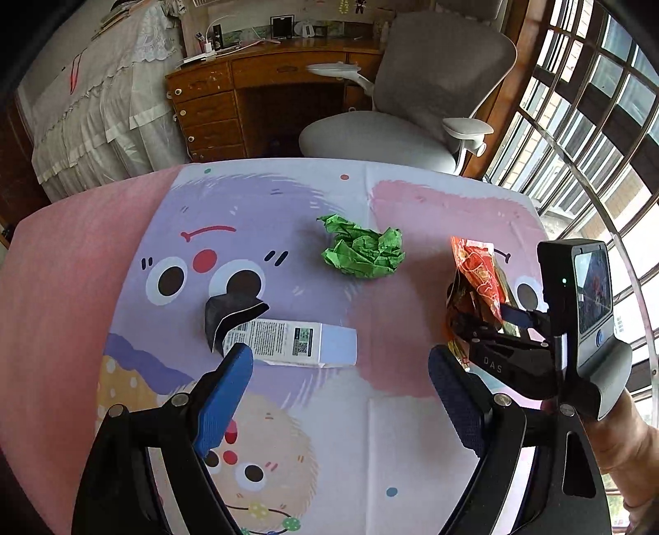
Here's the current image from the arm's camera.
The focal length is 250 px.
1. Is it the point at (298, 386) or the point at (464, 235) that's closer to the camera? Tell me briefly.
Going with the point at (298, 386).
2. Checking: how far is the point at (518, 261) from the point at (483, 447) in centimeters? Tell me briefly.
I'd say 34.0 centimetres.
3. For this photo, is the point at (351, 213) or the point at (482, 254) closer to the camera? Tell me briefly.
The point at (482, 254) is closest.
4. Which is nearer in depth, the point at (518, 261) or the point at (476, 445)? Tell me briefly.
The point at (476, 445) is closest.
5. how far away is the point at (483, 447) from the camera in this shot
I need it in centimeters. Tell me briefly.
Roughly 5.7 centimetres from the viewpoint.
